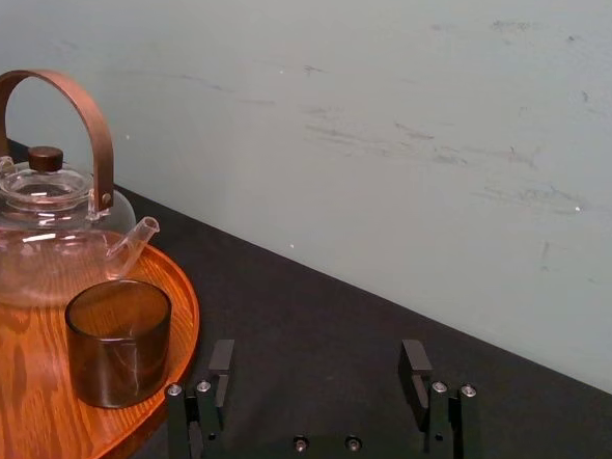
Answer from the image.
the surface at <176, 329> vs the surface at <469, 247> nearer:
surface at <176, 329>
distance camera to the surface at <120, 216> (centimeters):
36
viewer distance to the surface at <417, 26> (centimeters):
37
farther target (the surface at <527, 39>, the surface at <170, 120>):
surface at <170, 120>
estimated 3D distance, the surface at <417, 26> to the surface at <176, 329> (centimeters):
34
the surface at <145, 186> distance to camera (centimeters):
60
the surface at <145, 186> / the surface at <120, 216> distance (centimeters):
25
